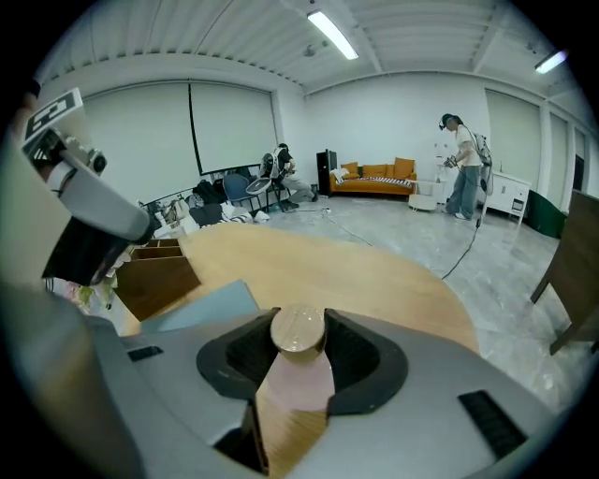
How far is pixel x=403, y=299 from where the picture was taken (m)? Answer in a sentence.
It's 0.181 meters away.
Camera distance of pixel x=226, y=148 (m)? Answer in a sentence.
Its depth is about 2.055 meters.
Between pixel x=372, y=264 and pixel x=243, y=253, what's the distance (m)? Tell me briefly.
Estimated: 0.323 meters.
